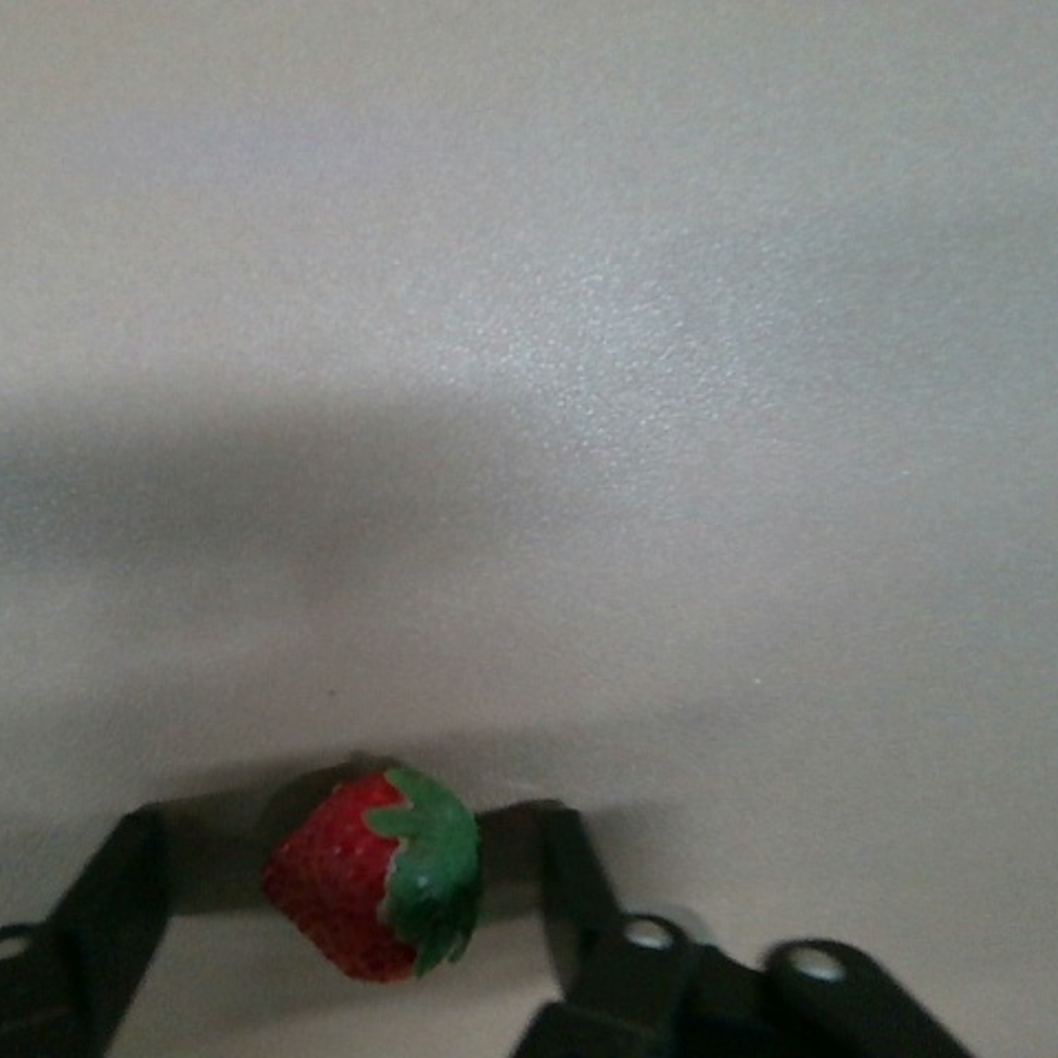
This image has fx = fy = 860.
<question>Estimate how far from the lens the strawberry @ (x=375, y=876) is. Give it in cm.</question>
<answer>13.2 cm</answer>
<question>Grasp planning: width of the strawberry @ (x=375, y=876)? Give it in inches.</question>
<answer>1.3 in</answer>
